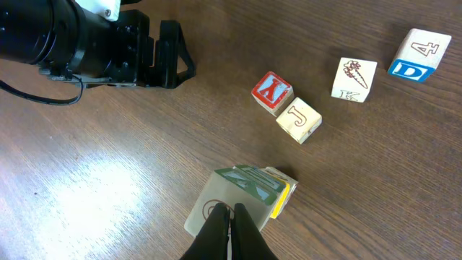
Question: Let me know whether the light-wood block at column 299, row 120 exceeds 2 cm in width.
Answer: yes

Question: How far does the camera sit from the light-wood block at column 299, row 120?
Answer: 21.7 cm

